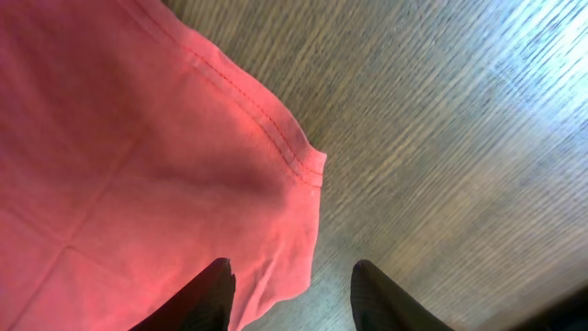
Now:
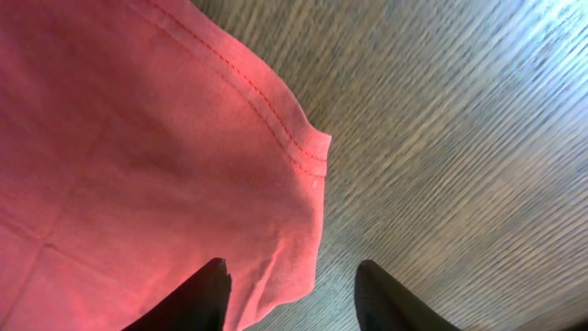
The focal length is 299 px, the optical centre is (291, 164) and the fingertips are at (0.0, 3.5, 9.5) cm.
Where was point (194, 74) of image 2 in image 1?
[216, 102]
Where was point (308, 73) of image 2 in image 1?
[308, 104]
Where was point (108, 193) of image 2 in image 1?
[132, 199]
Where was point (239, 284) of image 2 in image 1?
[242, 283]
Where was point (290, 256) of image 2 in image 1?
[289, 257]
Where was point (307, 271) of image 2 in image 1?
[303, 271]
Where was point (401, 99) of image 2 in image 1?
[383, 127]
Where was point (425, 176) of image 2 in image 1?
[403, 188]
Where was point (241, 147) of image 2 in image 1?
[251, 161]
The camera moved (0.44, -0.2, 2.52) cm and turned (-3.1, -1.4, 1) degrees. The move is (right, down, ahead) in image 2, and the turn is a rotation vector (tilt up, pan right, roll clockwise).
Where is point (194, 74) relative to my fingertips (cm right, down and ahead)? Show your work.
Same point in image 1: (216, 102)
Lens distortion: small
Corrected for the turn = (216, 102) rotated by (3.1, 1.4, -1) degrees = (222, 87)
Disparity in x = 222 - 194 = 28 px
Pixels from centre = 222 - 291 = -69 px
Depth = (focal length * move right - pixels from centre * move ahead) / disparity = (299 * 0.44 - (-69) * 2.52) / 28 = (131.56 - (-173.88)) / 28 = 305.44 / 28 = 10.9 cm
Right of the camera = (x - centre x) * depth / focal length = (194 - 291) * 10.9 / 299 = -3.5 cm
Down from the camera = (y - centre y) * depth / focal length = (74 - 164) * 10.9 / 299 = -3.3 cm
Offset = (right, down, depth) - fingertips = (-3.5, -3.3, 10.9) - (0.0, 3.5, 9.5) = (-3.5, -6.8, 1.4) cm
Between the fingers? no
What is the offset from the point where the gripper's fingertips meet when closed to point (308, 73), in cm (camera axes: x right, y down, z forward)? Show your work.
Same point in image 1: (308, 104)
Lens distortion: small, but there's too little parallax to triangulate reliably
Estimated depth ~ 10.5 cm
Right of the camera = (x - centre x) * depth / focal length = (308 - 291) * 10.5 / 299 = 0.6 cm
Down from the camera = (y - centre y) * depth / focal length = (73 - 164) * 10.5 / 299 = -3.2 cm
Offset = (right, down, depth) - fingertips = (0.6, -3.2, 10.5) - (0.0, 3.5, 9.5) = (0.6, -6.7, 1.0) cm
Between the fingers? no
